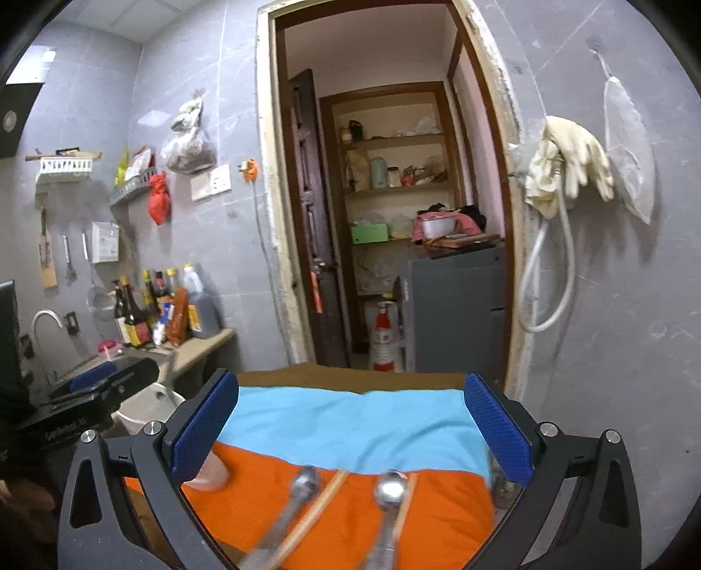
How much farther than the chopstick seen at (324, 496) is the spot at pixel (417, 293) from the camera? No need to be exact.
82 centimetres
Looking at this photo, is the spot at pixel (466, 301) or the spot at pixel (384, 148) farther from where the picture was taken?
the spot at pixel (384, 148)
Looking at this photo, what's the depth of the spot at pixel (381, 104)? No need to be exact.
171 centimetres
